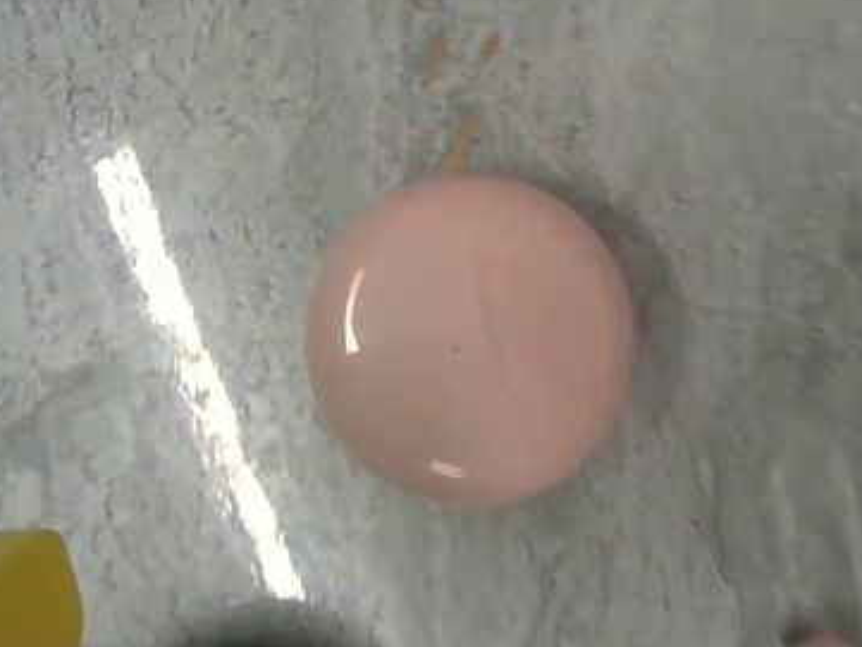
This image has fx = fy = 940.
Prompt: Tell me how far into the scene the pink case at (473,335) sits, measured from the camera. Report lengths in inches.
Response: Around 5.2 inches.

